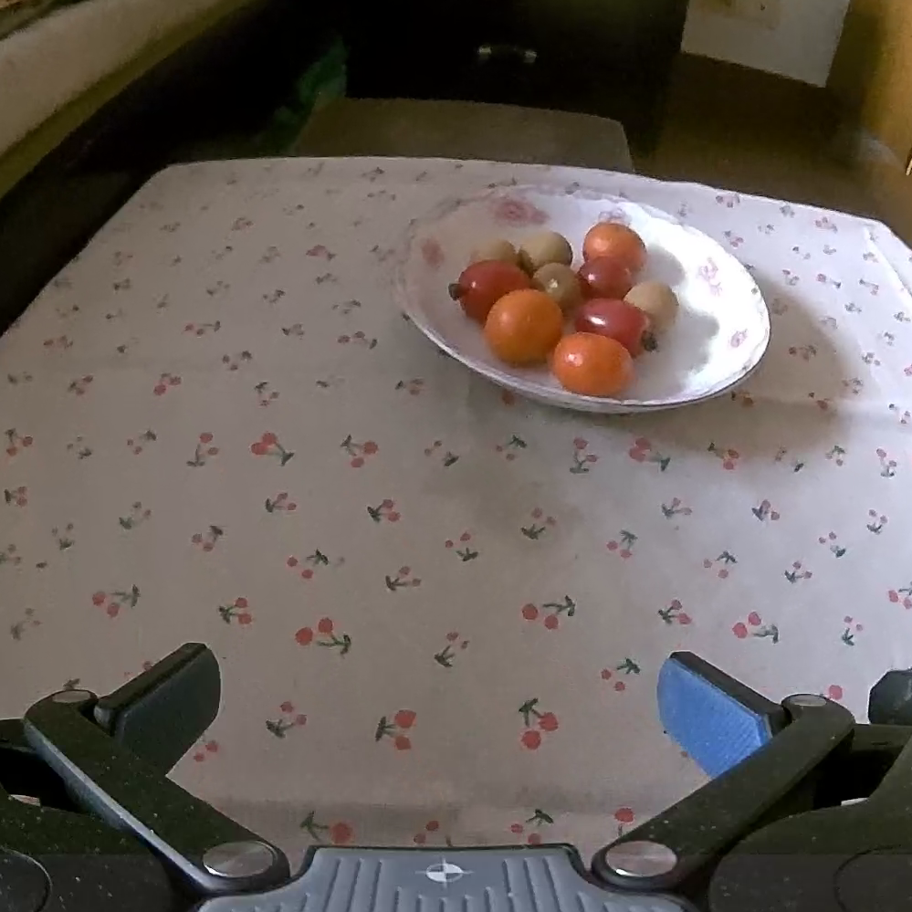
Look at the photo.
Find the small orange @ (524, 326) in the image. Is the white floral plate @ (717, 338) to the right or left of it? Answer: right
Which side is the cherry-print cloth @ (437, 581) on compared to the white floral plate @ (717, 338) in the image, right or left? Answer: left
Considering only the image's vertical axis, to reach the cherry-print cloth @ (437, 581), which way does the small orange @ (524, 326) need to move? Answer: down
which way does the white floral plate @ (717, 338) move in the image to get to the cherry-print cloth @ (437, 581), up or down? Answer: down
